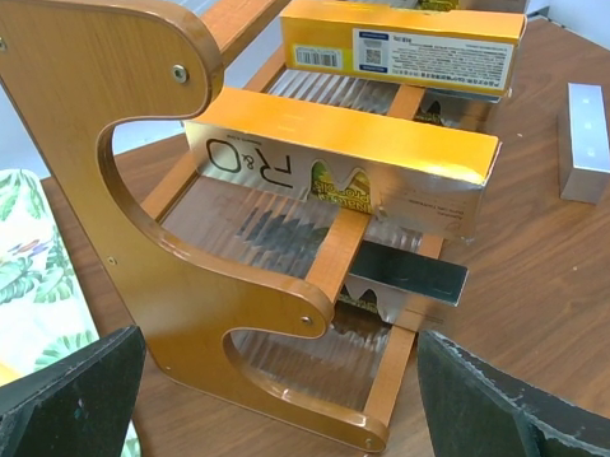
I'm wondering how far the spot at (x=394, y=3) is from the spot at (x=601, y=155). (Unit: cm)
26.5 cm
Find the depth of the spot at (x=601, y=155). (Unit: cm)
51.5 cm
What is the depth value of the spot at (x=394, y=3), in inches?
20.0 in
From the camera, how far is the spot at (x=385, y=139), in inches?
11.0 in
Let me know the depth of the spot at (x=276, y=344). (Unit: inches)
16.5 in
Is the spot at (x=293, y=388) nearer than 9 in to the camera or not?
no
